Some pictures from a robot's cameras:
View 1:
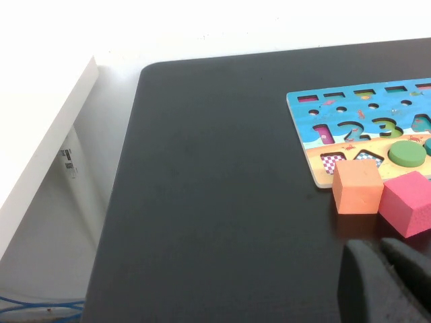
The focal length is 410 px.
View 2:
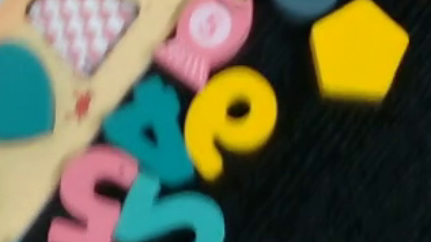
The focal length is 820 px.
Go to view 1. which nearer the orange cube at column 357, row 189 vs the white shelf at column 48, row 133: the orange cube
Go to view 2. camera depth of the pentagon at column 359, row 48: 29.5 centimetres
